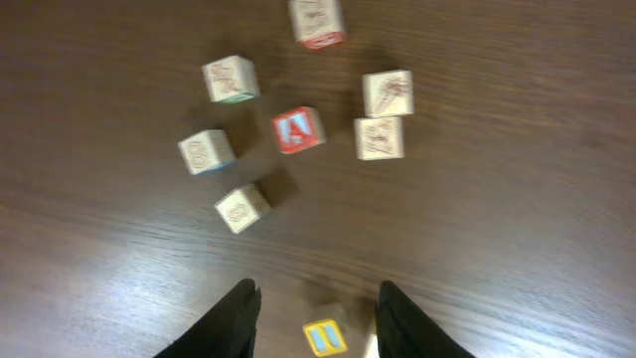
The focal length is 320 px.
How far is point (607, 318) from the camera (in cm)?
24.8
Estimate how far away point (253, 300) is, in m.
0.090
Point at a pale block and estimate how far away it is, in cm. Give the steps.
Location: (388, 86)
Endpoints: (364, 95), (411, 91)
Span in pixels = √((411 − 364)² + (95 − 91)²) = 47 px
True span ≈ 3.4 cm
Distance from the camera = focal length × true span / span in pixels = 320 × 3.4 / 47 = 23.1 cm
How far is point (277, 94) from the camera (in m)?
0.282
